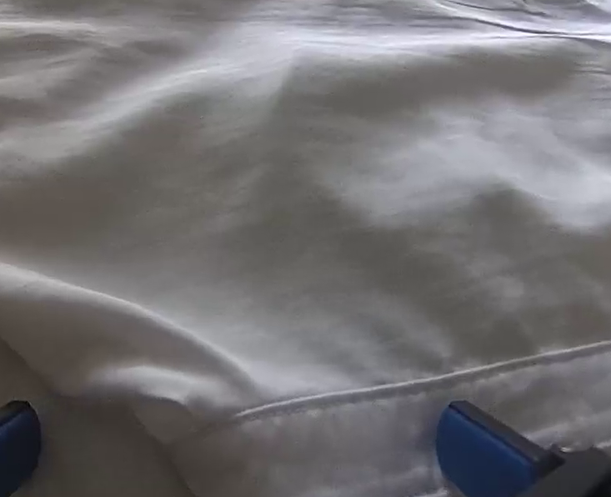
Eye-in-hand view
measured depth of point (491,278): 18.2cm
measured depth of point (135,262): 16.8cm
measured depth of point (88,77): 21.3cm
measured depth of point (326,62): 22.4cm
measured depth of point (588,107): 25.7cm
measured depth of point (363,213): 18.8cm
